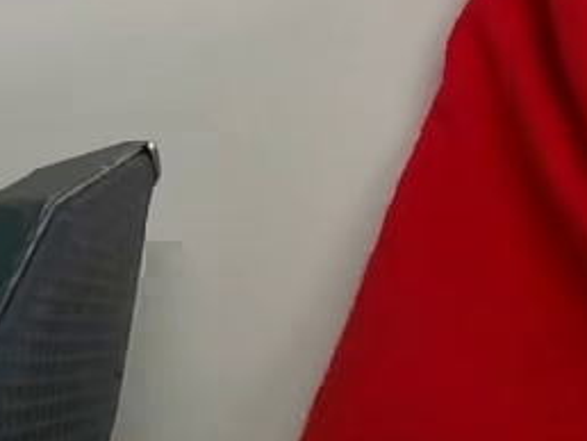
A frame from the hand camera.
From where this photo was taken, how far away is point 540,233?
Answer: About 9.4 cm.
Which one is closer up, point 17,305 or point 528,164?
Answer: Point 17,305.
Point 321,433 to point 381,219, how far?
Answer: About 2.5 cm.
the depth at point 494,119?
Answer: About 10.2 cm.
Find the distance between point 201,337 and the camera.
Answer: About 10.0 cm.
